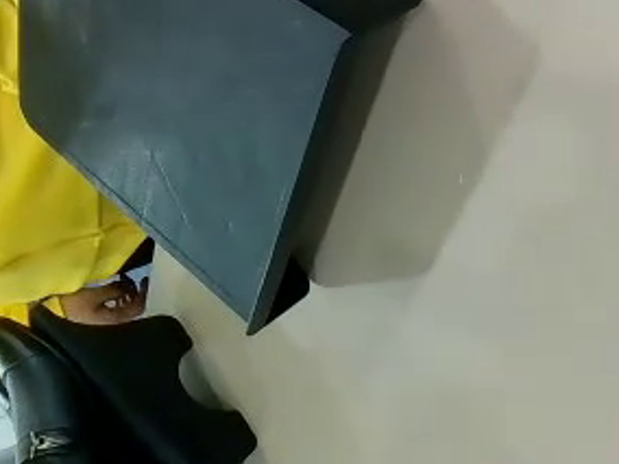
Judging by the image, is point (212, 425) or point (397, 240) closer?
point (397, 240)

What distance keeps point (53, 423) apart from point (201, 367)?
0.476 ft

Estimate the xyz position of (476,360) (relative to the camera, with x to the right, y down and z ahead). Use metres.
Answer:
(0.089, 0.067, 0.410)

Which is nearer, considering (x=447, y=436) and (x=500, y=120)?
(x=500, y=120)

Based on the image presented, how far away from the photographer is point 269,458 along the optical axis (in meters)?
0.65

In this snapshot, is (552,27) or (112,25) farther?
(112,25)

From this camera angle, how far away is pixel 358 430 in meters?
0.52

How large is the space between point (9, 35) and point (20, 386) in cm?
32.0

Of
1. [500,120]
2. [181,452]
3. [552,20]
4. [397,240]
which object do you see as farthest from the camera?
[181,452]

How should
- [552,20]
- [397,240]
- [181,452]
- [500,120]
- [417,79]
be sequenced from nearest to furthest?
1. [552,20]
2. [500,120]
3. [417,79]
4. [397,240]
5. [181,452]

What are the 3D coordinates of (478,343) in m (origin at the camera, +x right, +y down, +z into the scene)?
(0.089, 0.057, 0.405)

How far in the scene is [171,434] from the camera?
0.64 meters

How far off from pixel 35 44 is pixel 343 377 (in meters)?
0.30

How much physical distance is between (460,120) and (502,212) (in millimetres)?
48

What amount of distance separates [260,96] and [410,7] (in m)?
0.08

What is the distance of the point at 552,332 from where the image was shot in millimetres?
361

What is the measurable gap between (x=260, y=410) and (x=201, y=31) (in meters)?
0.36

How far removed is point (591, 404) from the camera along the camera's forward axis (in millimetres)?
350

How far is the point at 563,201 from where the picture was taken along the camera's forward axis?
1.108 feet

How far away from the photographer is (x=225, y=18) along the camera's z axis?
36.9 cm

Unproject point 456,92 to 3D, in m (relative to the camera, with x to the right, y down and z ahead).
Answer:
(0.071, -0.067, 0.372)

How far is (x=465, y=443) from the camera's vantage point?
0.43 metres

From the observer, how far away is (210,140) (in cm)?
41.8
